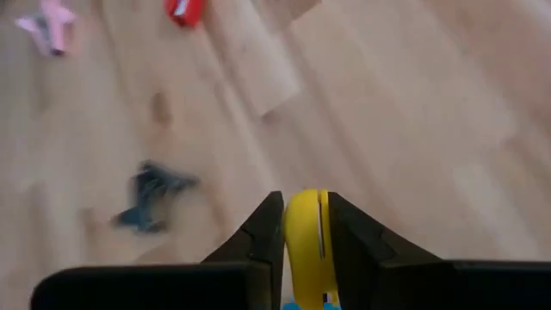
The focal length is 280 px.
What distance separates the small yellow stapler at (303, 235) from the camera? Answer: Approximately 8.7 cm
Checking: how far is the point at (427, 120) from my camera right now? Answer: Approximately 15.4 cm
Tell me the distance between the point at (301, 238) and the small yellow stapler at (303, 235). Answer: Approximately 0.1 cm
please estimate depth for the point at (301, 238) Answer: Approximately 8.7 cm
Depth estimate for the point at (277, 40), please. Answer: Approximately 19.9 cm
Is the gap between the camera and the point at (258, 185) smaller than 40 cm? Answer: Yes
